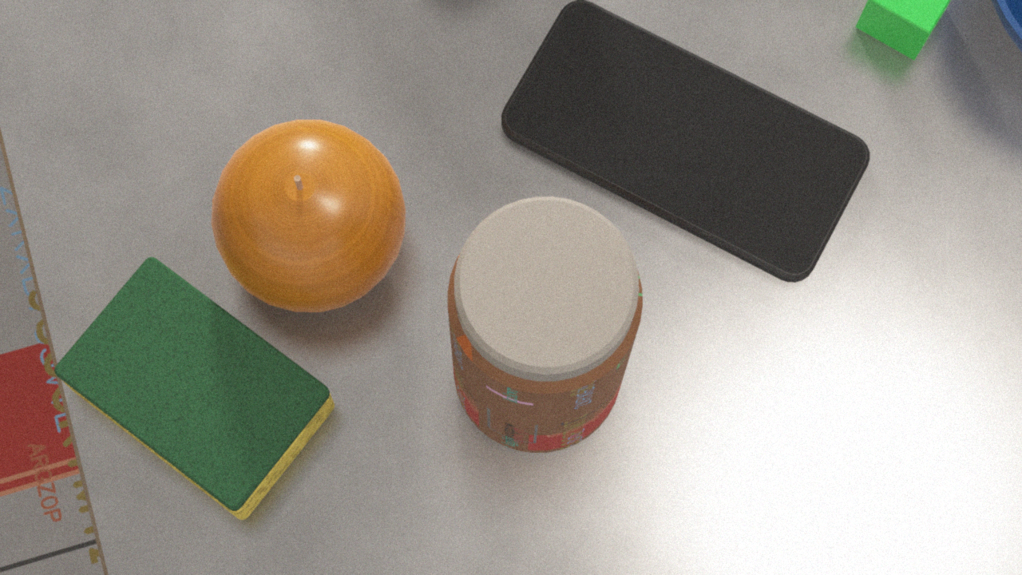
how far away is the jar seen at (542, 323) from the camera in this shot
I need it in inches. Just the number. -> 24.1
Distance of the phone seen at (686, 140) from the lens? I need it in inches. Just the number. -> 30.2
How far is the sponge seen at (196, 387) located from the jar seen at (542, 323)? I need it in inches. Just the number. -> 6.8
I want to know how far the point at (473, 302) is from the camera. I need it in inches. Just the number. -> 24.2
How far is the sponge seen at (196, 387) from where the picture was taken? I need it in inches. Just the number. -> 28.1
